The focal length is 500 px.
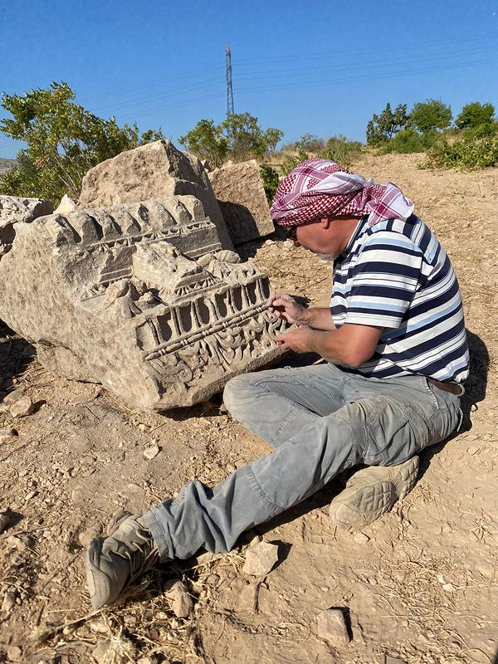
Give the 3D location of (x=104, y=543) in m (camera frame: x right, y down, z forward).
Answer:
(-0.59, 0.86, 2.03)

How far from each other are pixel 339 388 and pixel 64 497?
5.32ft

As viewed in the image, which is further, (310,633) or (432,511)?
(432,511)

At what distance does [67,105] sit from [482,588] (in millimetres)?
8668

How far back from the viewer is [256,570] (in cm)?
219

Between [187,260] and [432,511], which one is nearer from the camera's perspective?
[432,511]

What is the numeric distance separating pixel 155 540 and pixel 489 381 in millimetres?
2580

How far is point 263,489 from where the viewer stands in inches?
85.2

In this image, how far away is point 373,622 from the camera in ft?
6.48

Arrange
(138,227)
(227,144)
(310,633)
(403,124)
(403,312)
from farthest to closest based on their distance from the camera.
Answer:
(403,124), (227,144), (138,227), (403,312), (310,633)

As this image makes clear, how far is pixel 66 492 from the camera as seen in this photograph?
2.72 meters

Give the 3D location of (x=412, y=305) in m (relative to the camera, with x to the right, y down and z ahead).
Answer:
(0.79, -0.13, 2.43)

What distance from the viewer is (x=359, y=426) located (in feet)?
7.47

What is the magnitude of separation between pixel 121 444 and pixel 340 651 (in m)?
1.75

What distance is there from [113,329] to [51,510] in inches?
43.6

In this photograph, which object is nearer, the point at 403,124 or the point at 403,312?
the point at 403,312

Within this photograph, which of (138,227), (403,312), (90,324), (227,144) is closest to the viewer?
(403,312)

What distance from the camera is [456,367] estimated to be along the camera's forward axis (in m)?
2.60

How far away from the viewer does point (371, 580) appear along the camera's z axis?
2176 mm

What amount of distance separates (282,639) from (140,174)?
183 inches

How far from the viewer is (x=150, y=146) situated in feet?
17.6

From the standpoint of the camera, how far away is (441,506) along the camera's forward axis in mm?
2549

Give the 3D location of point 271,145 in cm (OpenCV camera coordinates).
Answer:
(68, -558, 1493)
